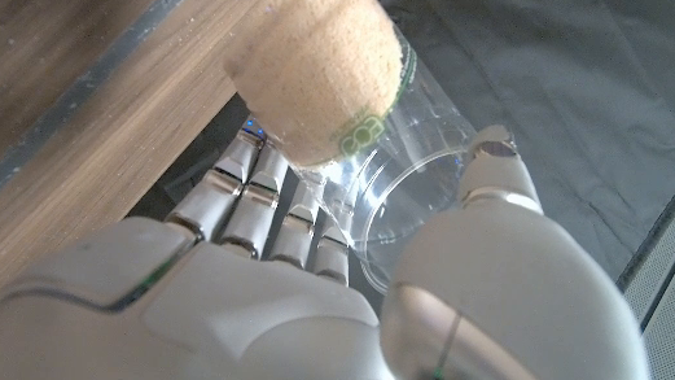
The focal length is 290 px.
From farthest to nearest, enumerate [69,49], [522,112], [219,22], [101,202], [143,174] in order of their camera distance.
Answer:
[522,112]
[143,174]
[101,202]
[219,22]
[69,49]

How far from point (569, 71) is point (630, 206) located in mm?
323

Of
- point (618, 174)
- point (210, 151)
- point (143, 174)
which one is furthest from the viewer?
point (618, 174)

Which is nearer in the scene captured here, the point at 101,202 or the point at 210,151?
the point at 101,202

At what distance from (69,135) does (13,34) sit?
82 millimetres

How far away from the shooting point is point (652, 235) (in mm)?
705

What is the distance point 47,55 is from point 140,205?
34.1 cm

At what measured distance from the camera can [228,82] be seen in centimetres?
37.1

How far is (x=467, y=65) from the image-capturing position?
55.4 cm

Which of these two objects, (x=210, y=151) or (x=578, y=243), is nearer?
(x=210, y=151)

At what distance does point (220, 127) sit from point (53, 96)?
0.304m

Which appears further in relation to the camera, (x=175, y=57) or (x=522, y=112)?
(x=522, y=112)

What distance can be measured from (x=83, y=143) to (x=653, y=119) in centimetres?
101.8

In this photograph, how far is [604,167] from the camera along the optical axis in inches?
26.16

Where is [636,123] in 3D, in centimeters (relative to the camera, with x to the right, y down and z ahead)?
(65.6, -13.4, 68.0)

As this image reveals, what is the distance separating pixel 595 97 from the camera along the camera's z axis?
64.4 centimetres

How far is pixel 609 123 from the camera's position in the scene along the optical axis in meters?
0.661

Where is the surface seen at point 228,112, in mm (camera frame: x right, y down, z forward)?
(-171, -112, 441)

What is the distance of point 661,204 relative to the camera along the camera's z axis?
0.714 metres

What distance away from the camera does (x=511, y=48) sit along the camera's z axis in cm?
58.0

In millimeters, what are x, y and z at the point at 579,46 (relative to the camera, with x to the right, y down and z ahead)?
(492, -271, 626)

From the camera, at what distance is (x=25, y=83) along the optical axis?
0.403 ft

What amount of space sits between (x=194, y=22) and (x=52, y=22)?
107mm
